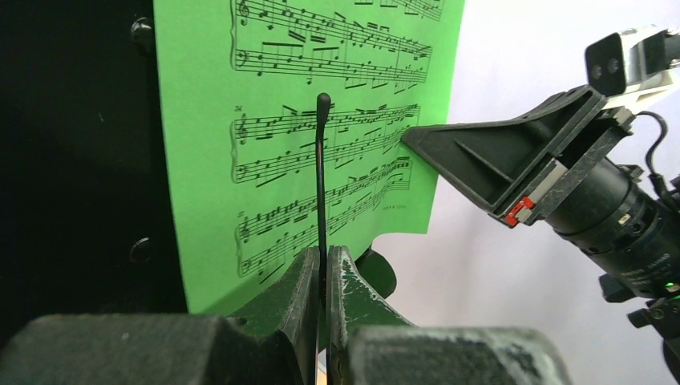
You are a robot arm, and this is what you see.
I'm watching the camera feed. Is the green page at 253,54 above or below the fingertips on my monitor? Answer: Above
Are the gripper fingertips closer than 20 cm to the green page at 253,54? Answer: Yes
